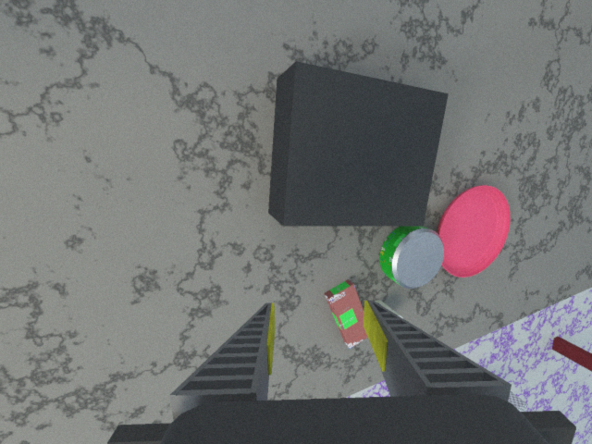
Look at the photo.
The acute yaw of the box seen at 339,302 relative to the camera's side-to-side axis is 68°.
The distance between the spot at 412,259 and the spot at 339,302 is 109 millimeters.
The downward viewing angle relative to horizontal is 66°.
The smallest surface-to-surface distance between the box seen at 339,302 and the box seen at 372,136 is 89 millimeters.
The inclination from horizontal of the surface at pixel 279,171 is 90°.
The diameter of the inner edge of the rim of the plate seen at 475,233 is 140 millimeters.
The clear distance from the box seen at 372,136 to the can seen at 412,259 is 20 millimeters.
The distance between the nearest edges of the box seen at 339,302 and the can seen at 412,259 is 49 millimeters.
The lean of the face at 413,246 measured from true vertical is 90°.
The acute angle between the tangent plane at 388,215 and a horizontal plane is 0°.
